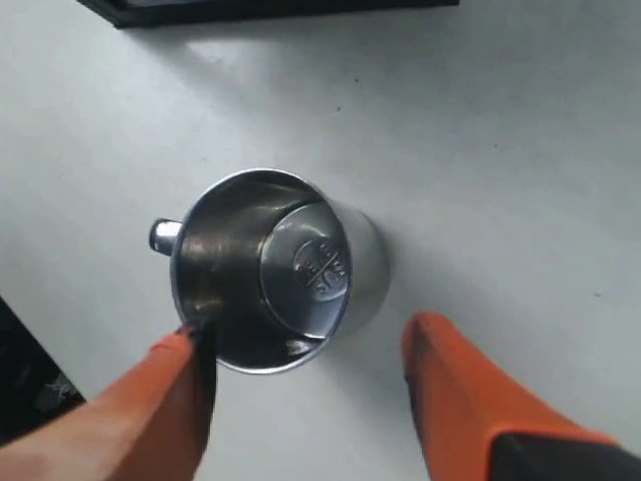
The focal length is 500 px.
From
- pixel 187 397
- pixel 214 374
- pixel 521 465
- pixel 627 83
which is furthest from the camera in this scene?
pixel 627 83

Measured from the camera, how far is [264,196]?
247 mm

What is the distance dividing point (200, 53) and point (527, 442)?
31.3 cm

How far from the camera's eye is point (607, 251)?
23.0 centimetres

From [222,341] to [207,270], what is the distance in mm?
34

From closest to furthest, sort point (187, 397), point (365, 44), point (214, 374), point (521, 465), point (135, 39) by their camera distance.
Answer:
point (521, 465) → point (187, 397) → point (214, 374) → point (365, 44) → point (135, 39)

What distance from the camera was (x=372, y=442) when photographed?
0.858 ft

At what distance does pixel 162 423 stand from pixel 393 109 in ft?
0.74

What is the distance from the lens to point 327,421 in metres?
0.27

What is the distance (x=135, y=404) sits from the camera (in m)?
0.08

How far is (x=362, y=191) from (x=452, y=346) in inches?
7.13

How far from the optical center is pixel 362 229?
24.2 centimetres

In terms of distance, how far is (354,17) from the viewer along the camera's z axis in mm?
285

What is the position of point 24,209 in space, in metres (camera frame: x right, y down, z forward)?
(-0.215, -0.023, 0.367)

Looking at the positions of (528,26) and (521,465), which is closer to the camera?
(521,465)

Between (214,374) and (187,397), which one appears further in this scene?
(214,374)

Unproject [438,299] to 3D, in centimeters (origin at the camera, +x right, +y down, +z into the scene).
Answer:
(6.0, 3.0, 25.5)

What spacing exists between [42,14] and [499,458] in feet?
1.45

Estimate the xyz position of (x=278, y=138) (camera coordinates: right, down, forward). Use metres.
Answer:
(-0.025, -0.061, 0.297)

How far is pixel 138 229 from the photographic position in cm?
32.8

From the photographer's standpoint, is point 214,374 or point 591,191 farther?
point 591,191

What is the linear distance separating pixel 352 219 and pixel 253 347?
0.07 metres

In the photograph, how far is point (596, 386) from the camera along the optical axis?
0.746 ft
